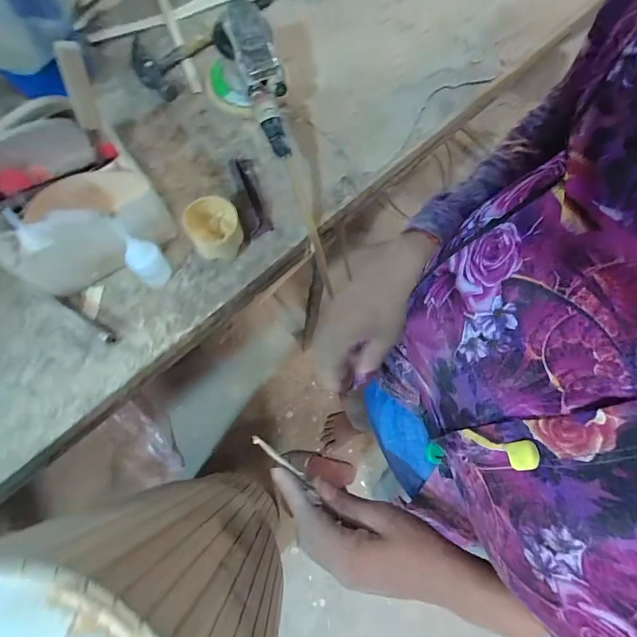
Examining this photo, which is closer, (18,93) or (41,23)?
(41,23)

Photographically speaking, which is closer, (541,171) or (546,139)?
(541,171)

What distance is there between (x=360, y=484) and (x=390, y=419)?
0.884 meters

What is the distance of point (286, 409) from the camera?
3.853 feet

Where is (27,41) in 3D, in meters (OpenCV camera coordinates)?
(-0.322, -0.306, 0.415)

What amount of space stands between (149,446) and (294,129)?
3.219 feet

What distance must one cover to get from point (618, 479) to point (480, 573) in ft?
0.490

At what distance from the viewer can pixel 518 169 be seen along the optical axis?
0.319 metres

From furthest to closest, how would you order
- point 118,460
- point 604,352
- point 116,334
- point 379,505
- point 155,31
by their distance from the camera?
1. point 118,460
2. point 155,31
3. point 116,334
4. point 379,505
5. point 604,352

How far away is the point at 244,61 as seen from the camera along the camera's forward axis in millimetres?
432

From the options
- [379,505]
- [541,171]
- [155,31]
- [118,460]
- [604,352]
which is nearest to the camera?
[604,352]

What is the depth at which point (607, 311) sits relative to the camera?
157mm

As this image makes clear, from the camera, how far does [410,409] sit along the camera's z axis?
31.6cm

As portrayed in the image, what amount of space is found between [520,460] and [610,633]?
7.8cm

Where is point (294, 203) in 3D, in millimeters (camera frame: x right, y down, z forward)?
(-31, -144, 470)

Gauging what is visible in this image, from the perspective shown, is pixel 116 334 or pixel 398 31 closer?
pixel 116 334

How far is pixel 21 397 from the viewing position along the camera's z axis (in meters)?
0.387

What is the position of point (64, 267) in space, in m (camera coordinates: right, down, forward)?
(-0.260, -0.053, 0.384)

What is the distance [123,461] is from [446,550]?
1.050 meters

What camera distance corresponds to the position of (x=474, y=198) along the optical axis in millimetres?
320

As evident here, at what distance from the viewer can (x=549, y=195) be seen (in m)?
0.185

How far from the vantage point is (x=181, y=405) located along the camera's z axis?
45.51 inches

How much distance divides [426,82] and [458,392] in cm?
49.9
